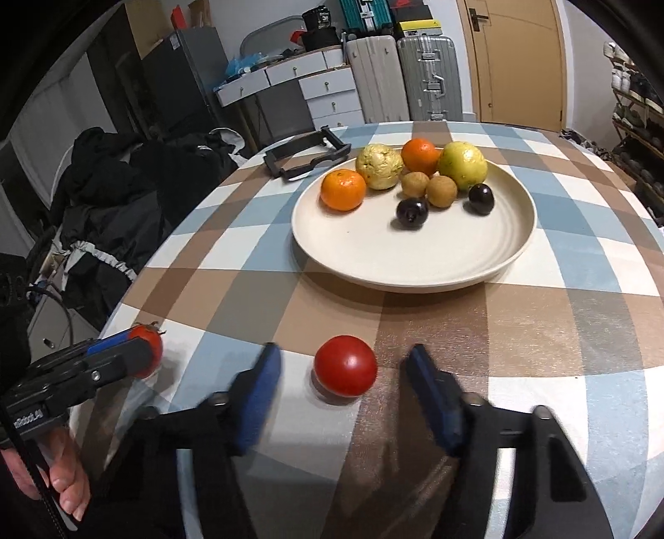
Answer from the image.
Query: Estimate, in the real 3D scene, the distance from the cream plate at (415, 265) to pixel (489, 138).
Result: 12.7 inches
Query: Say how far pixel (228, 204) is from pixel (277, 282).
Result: 8.4 inches
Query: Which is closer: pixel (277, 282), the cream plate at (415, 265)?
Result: The cream plate at (415, 265)
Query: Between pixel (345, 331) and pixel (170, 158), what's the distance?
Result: 30.2 inches
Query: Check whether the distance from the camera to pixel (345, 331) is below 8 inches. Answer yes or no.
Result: Yes
